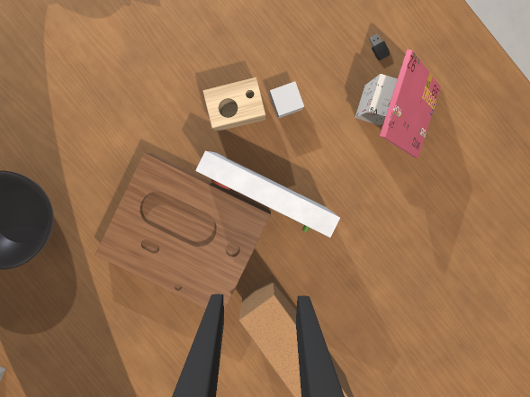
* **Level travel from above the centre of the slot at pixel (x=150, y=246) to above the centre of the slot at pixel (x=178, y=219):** 0.05m
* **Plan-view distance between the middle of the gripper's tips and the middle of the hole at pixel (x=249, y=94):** 0.12m
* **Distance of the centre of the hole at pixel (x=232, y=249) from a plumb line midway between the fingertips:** 0.07m
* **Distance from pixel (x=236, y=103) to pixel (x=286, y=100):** 0.06m
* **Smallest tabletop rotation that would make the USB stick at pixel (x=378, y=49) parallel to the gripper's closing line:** 61 degrees
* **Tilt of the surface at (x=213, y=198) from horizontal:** 0 degrees
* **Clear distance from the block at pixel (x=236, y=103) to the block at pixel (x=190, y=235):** 0.06m
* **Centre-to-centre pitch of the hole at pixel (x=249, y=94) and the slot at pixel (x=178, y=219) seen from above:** 0.17m
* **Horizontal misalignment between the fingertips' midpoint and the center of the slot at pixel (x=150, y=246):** 0.14m
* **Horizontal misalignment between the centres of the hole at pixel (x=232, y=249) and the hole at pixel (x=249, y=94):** 0.18m
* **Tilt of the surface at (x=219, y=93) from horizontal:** 0 degrees
